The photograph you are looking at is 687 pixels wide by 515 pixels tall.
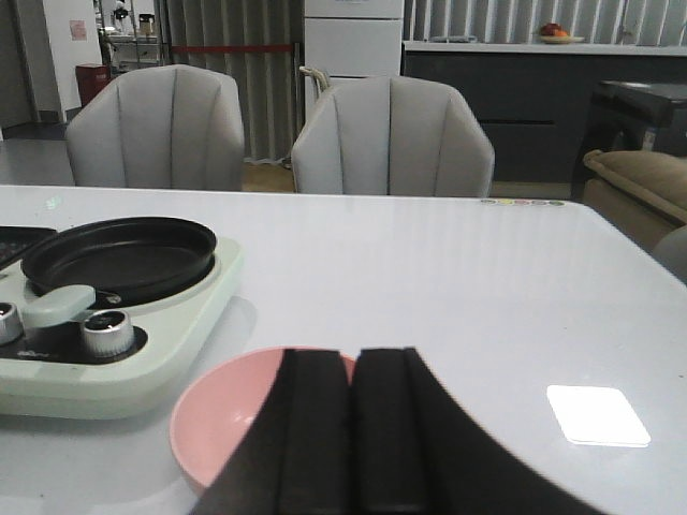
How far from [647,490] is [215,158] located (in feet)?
4.07

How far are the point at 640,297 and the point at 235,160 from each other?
3.316 ft

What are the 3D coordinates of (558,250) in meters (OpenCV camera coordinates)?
(0.294, 0.007, 0.715)

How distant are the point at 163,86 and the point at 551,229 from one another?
1126 mm

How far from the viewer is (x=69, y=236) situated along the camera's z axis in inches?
20.58

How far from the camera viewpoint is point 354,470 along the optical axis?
0.08m

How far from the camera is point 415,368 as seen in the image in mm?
102

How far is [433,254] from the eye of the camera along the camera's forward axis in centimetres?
69.3

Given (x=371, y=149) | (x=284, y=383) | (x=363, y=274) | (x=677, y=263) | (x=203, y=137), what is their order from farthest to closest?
1. (x=203, y=137)
2. (x=371, y=149)
3. (x=677, y=263)
4. (x=363, y=274)
5. (x=284, y=383)

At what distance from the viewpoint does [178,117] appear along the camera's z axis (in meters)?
1.47

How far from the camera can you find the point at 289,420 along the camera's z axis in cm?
8.7

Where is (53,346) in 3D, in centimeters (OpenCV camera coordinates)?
(-20.2, 7.1, 37.5)

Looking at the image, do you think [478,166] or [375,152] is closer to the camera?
[478,166]

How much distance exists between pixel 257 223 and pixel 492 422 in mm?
485

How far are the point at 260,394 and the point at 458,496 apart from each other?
0.32 meters

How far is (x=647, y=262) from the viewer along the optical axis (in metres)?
0.69

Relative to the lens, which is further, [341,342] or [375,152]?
[375,152]

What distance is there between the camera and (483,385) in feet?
1.45

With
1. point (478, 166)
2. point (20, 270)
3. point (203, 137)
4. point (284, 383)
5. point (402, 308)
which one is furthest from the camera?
point (203, 137)

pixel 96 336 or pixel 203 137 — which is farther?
pixel 203 137

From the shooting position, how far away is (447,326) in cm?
52.9

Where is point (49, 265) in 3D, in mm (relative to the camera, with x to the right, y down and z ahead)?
(-267, 19, 491)

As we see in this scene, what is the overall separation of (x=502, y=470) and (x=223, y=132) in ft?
4.49
